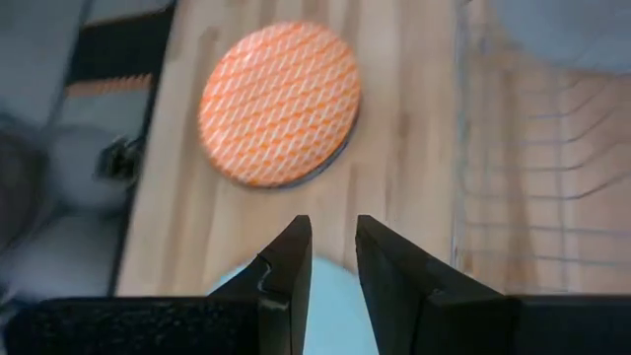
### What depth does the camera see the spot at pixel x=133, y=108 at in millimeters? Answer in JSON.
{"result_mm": 522}

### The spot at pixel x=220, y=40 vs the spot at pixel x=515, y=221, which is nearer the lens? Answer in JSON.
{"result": "spot at pixel x=515, y=221"}

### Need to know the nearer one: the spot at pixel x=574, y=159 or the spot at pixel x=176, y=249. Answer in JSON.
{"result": "spot at pixel x=574, y=159"}

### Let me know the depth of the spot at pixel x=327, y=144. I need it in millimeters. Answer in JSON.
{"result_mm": 365}

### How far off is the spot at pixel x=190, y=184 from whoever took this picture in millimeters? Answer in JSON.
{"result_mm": 447}

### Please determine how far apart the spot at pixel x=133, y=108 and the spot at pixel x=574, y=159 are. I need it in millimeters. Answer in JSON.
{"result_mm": 592}

